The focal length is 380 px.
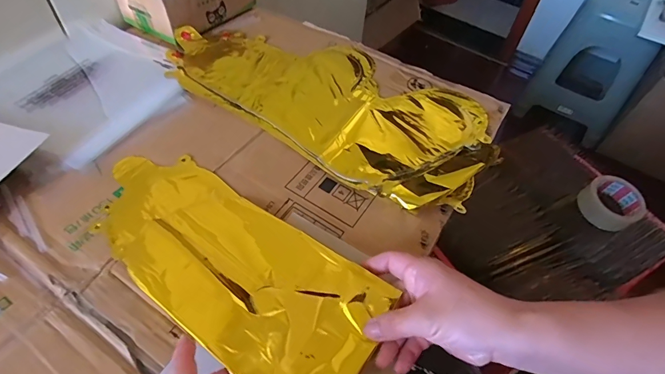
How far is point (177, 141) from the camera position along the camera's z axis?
0.461 meters

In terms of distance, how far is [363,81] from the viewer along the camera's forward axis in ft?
1.829

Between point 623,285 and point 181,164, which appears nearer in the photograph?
point 181,164

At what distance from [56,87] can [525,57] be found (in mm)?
2179

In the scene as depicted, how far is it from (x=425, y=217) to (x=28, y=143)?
0.447 meters

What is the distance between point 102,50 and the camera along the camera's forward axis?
56.5 centimetres

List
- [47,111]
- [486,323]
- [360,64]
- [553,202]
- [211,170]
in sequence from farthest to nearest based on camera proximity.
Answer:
[553,202] > [360,64] > [47,111] > [211,170] > [486,323]

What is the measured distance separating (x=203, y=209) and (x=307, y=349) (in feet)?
0.588

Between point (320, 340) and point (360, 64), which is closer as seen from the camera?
point (320, 340)

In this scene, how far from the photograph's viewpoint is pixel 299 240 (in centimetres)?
36.9

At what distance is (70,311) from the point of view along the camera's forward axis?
0.330 metres

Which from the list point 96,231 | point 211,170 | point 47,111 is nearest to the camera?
point 96,231

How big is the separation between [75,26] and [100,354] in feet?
1.676

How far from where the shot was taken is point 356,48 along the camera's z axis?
0.611 metres

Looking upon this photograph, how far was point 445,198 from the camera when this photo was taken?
425 millimetres

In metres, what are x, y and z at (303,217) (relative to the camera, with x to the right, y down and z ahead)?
(-0.031, 0.032, 0.408)

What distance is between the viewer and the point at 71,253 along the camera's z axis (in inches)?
14.27

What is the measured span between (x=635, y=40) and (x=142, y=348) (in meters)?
1.764

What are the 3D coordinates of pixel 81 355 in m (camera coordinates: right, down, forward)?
(-0.203, 0.136, 0.309)

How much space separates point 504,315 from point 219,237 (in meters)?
0.259

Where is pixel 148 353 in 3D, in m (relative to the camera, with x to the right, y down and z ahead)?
(-0.152, 0.137, 0.315)

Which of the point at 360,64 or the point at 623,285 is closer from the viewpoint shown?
the point at 360,64

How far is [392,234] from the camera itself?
403 millimetres
